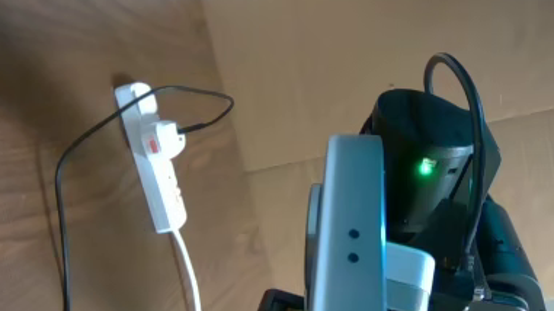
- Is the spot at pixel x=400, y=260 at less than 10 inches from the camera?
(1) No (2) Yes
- 2
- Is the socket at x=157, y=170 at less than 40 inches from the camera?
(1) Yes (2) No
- 1
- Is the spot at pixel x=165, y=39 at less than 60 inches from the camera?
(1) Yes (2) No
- 1
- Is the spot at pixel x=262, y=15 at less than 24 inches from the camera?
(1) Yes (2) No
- 2
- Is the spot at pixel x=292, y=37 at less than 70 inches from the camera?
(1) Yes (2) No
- 1
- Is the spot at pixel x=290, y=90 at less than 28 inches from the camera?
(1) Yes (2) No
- 2
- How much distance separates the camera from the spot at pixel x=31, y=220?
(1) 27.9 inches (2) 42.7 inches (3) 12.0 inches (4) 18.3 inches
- 4
